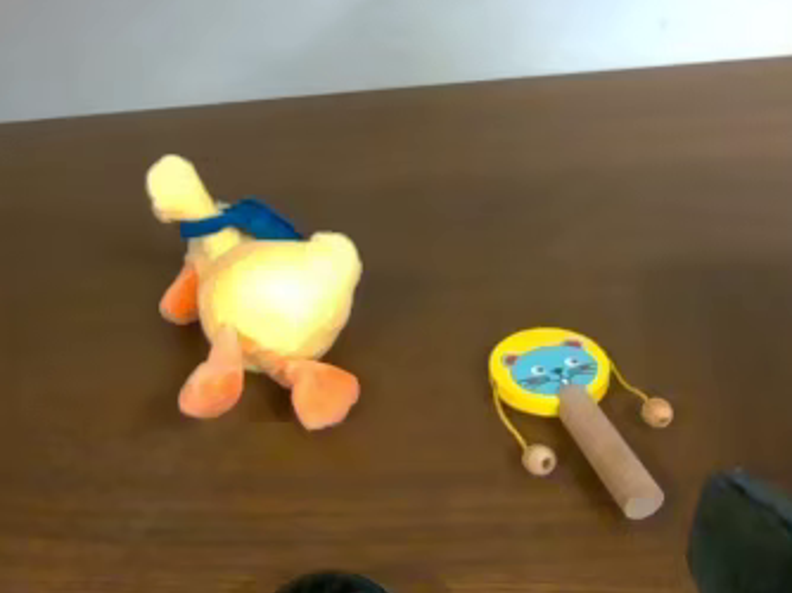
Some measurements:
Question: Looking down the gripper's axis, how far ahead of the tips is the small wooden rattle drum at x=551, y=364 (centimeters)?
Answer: 20.3 centimeters

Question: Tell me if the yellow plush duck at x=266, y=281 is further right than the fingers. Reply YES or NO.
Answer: NO

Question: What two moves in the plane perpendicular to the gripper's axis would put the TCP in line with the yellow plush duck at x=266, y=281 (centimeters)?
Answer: left 3.0 centimeters, down 9.0 centimeters

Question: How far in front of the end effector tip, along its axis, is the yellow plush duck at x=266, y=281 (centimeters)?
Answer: 22.5 centimeters

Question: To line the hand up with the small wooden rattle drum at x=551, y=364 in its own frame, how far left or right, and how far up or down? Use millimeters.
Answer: right 92 millimeters, down 119 millimeters

